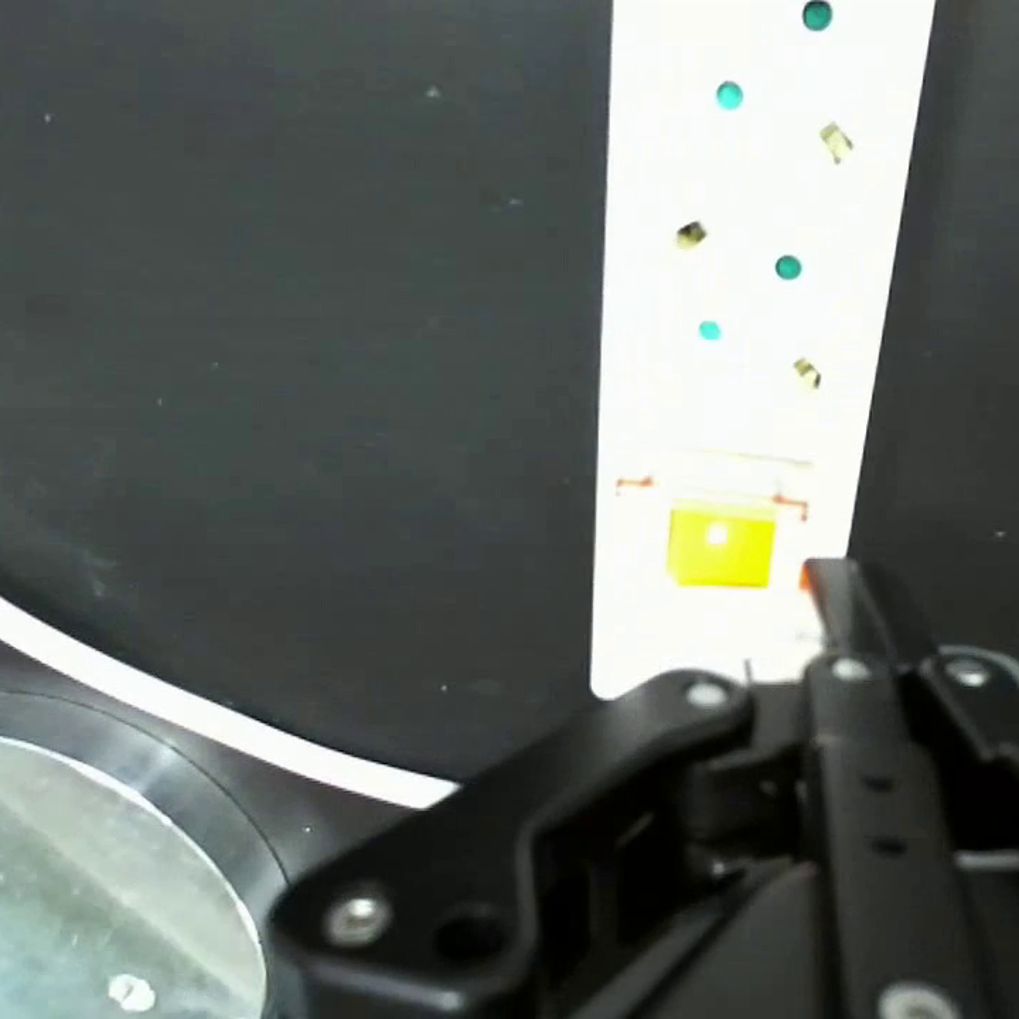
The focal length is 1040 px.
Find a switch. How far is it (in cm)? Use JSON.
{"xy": [722, 548], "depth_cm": 20.4}
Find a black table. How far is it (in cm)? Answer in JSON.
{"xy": [320, 355], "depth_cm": 24.2}
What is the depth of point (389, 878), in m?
0.09
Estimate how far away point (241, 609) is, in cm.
28.1
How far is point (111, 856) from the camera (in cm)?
30.6
